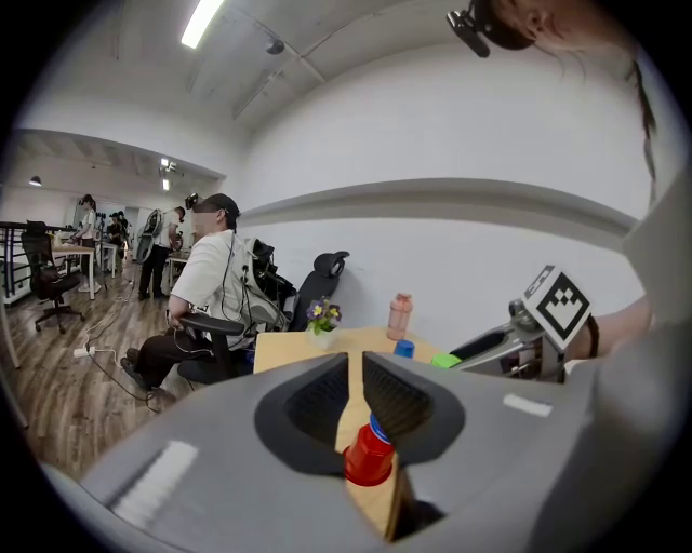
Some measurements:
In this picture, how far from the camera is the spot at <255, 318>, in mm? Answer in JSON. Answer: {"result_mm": 618}
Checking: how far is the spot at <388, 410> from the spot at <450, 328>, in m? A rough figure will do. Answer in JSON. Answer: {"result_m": 0.84}
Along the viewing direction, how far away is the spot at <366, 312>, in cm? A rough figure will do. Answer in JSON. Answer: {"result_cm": 100}
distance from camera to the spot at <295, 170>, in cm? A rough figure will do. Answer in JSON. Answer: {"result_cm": 124}
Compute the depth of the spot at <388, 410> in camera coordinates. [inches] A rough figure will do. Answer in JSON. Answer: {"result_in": 3}
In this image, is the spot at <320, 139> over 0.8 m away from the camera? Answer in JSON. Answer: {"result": true}
